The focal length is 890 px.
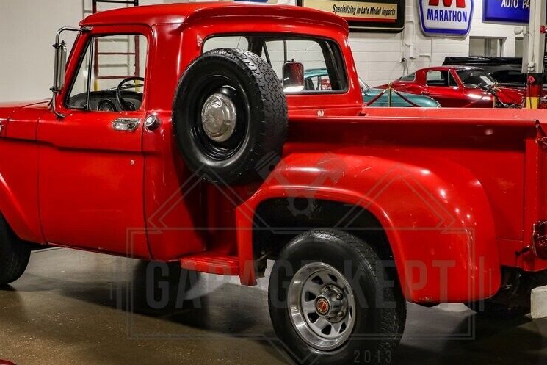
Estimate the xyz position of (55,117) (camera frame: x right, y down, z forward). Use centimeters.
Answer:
(-142, -42, 585)

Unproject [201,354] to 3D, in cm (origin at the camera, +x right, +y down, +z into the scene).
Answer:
(-42, 100, 516)

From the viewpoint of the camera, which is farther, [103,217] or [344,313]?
[103,217]

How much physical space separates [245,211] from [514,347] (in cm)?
182

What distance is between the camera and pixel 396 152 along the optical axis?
4.36 m

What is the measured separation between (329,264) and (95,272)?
3.30 m

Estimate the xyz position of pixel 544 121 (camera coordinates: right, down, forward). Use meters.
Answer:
(1.60, -0.36, 5.20)

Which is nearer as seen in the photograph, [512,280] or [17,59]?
[512,280]

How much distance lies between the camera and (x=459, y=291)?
4.07 metres

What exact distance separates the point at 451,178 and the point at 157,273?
3497 mm

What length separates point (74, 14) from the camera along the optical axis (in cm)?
1331

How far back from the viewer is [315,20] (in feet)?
19.7

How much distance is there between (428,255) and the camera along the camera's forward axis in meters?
4.12

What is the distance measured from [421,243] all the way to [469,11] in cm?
2087

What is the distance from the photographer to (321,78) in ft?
20.3

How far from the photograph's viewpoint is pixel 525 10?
2567 cm

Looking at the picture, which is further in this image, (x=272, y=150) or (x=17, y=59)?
(x=17, y=59)

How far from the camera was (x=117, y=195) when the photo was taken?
17.8ft

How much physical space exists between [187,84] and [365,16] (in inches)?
648

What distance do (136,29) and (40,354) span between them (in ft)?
6.68

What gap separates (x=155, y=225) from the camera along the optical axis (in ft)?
17.3

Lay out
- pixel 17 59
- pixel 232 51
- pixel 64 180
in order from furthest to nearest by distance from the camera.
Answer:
1. pixel 17 59
2. pixel 64 180
3. pixel 232 51

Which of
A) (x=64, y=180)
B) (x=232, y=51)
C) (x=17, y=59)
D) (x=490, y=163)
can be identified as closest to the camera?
(x=490, y=163)
